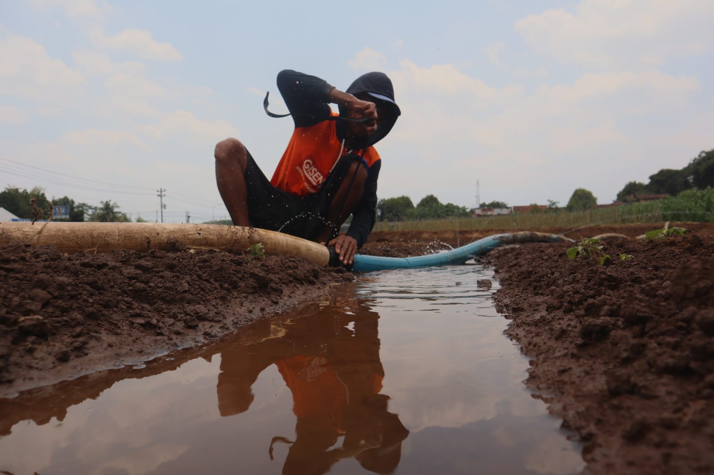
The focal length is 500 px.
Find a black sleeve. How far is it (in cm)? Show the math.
Location: (366, 207)
Opposite edges: (357, 247), (378, 160)
Size in the image = sqrt((378 - 357)^2 + (247 - 160)^2) = 89 px
True size: about 43.5 cm
Distance = focal length * true size / size in the image = 500 * 43.5 / 89 = 244.4 cm
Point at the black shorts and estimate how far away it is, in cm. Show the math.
Location: (291, 205)
Opposite edges: (248, 209), (351, 178)
Size in the image = sqrt((351 - 248)^2 + (209 - 178)^2) = 108 px
True size: about 48.9 cm
Distance = focal length * true size / size in the image = 500 * 48.9 / 108 = 226.4 cm
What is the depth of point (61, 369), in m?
0.97
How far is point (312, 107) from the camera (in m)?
2.15
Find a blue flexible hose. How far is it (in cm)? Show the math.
Location: (453, 255)
Opposite edges: (352, 269), (570, 239)
Size in the image = sqrt((570 - 352)^2 + (269 - 239)^2) = 220 px
True size: about 121.3 cm
Distance = focal length * true size / size in the image = 500 * 121.3 / 220 = 275.7 cm
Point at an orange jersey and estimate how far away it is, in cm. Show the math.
Location: (313, 157)
Opposite edges: (271, 183), (373, 148)
Size in the image = sqrt((373 - 271)^2 + (183 - 148)^2) = 108 px
True size: about 48.0 cm
Distance = focal length * true size / size in the image = 500 * 48.0 / 108 = 222.2 cm
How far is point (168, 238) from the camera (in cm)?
168.3
